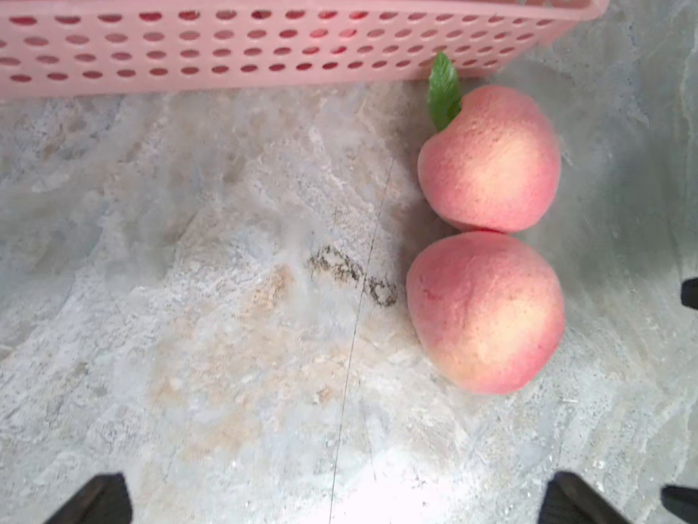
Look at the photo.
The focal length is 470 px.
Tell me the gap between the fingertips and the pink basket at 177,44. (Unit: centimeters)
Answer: 17.1 centimeters away.
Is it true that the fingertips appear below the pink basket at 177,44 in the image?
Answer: Yes.
